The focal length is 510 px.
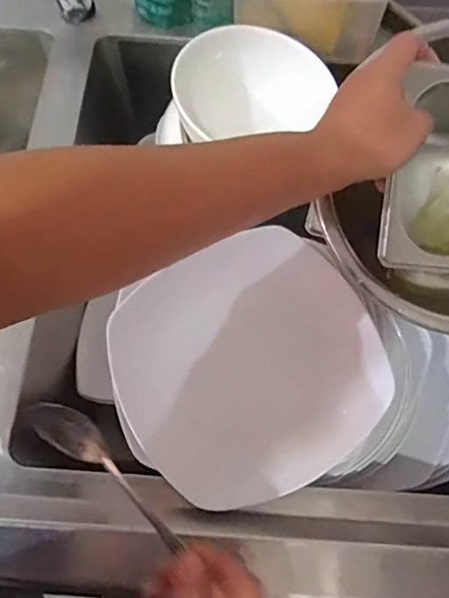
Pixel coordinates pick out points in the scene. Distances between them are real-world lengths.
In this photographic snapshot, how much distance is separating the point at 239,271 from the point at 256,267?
0.66 inches

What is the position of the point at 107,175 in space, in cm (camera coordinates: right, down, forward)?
(-6.0, -6.3, 26.2)

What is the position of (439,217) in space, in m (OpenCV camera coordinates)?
(0.222, -0.084, 0.523)

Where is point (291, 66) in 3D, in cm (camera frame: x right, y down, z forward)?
(7.8, -26.8, 58.1)

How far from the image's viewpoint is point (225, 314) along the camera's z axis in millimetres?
509

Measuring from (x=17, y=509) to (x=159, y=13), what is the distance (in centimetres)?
56.1

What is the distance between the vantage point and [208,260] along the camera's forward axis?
1.656 ft

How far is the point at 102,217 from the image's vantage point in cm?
26.8

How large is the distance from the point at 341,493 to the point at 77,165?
1.148 ft

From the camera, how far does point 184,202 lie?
0.955ft

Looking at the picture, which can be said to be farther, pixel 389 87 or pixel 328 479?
pixel 328 479

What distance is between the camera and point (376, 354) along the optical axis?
459 millimetres

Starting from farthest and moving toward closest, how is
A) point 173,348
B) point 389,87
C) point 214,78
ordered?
point 214,78
point 173,348
point 389,87

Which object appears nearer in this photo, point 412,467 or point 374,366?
point 374,366

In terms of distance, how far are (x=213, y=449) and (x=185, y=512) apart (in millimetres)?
57

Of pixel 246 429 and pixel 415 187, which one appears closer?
pixel 246 429

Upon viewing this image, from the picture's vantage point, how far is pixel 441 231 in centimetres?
52.1

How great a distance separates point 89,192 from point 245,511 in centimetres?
29.9

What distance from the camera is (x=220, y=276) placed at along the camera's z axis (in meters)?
0.51

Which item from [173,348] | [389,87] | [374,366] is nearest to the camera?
[389,87]

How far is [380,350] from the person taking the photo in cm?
46.2

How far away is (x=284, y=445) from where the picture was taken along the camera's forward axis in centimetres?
44.5

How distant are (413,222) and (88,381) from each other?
38.9 cm
